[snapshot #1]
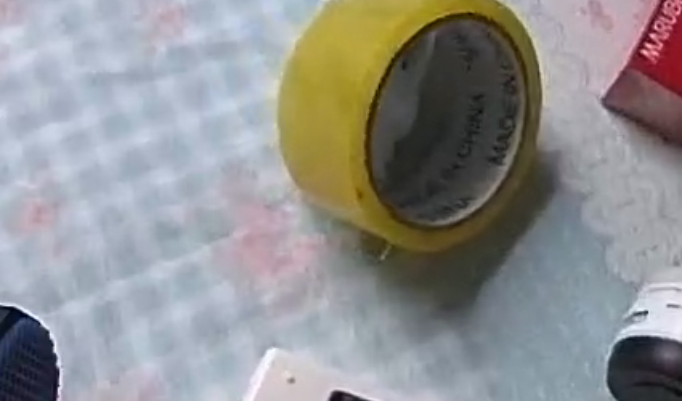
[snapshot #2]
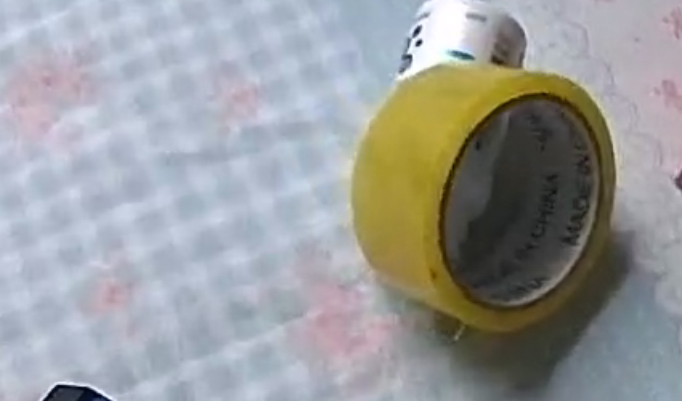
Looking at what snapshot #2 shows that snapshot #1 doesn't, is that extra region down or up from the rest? Up
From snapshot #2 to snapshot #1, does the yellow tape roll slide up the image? Yes
